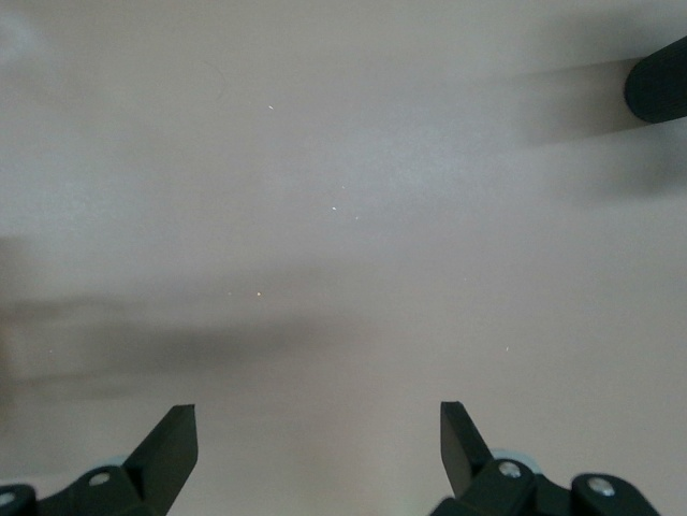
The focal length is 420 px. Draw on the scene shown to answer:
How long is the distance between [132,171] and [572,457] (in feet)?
2.678

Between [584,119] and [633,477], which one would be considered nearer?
[584,119]

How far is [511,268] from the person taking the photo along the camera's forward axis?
624 millimetres

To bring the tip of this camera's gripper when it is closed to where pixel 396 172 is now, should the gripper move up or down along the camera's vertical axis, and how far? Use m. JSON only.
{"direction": "up", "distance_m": 0.187}

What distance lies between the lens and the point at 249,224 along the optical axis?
0.622 meters

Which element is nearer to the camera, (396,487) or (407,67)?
(407,67)

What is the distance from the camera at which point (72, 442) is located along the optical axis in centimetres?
66.7

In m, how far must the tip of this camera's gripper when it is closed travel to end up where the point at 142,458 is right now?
0.068

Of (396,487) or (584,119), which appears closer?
(584,119)

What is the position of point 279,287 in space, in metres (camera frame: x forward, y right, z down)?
(0.633, -0.101, 0.042)

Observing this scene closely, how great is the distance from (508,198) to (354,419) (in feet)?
1.358

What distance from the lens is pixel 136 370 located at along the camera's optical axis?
0.652 metres

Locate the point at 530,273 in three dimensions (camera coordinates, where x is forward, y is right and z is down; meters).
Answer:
(0.624, 0.278, 0.021)

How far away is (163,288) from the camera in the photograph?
63.6 centimetres

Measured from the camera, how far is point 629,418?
649mm

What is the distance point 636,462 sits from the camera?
2.159 feet

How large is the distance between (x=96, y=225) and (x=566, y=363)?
752 mm

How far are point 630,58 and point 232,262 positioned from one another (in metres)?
0.646

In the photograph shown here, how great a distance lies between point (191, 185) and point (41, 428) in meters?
0.467

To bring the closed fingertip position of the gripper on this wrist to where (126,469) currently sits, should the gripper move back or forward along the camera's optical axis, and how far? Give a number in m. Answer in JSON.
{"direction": "back", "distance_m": 0.053}

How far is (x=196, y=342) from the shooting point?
2.117ft

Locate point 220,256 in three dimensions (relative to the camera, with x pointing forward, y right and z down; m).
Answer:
(0.629, -0.190, -0.005)

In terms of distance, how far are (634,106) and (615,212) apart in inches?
5.87

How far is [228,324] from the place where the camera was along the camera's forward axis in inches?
25.24

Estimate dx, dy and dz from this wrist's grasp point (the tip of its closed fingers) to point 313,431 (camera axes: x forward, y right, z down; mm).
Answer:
(497, -41, 214)
